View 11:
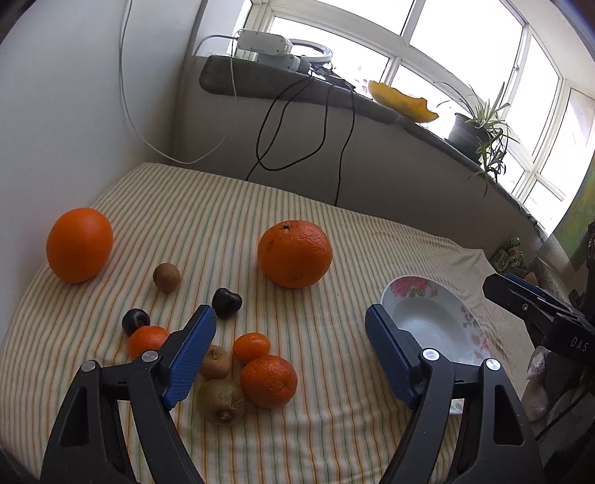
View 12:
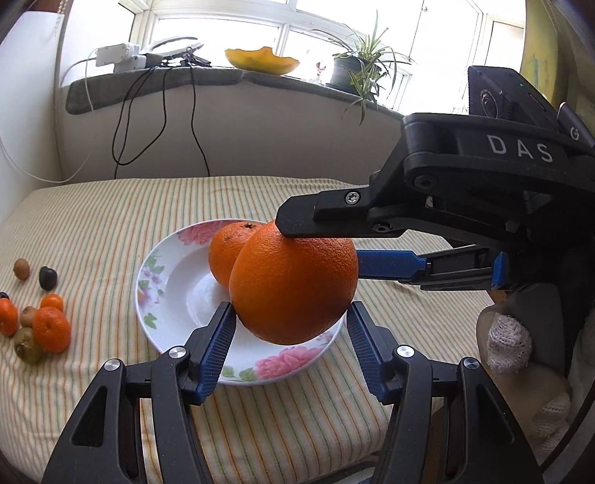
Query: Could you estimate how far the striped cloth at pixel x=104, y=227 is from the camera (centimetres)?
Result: It's 22.5 centimeters away.
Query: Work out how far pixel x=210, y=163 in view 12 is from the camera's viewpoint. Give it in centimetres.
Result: Looks like 49.1 centimeters.
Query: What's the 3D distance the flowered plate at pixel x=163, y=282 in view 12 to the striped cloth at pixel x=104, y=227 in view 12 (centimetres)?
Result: My estimate is 15.0 centimeters.
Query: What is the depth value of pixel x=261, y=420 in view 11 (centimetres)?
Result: That's 12.7 centimeters.
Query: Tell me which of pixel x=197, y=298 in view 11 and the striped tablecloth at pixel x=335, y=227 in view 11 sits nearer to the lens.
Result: Pixel x=197, y=298 in view 11 is nearer.
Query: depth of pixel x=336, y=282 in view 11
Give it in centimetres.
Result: I'd estimate 26.0 centimeters.
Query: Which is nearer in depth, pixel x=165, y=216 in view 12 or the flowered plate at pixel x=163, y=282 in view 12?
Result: The flowered plate at pixel x=163, y=282 in view 12 is the nearer one.
